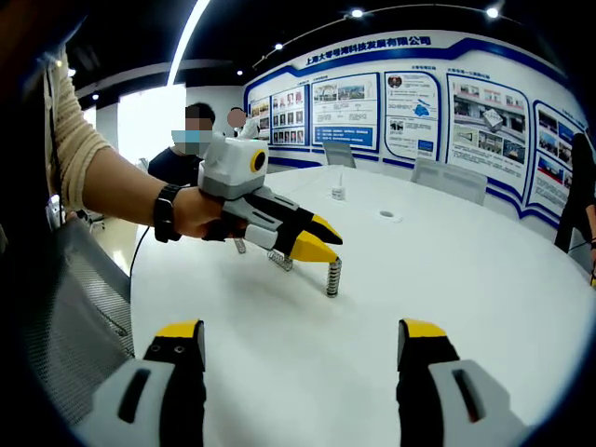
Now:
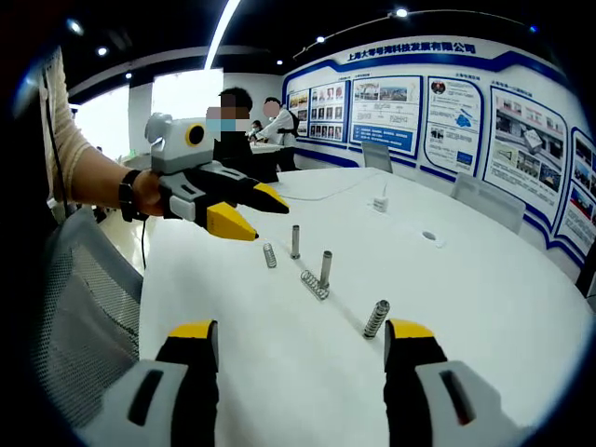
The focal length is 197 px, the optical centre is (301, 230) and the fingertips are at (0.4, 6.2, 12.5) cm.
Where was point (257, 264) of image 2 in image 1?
[231, 254]
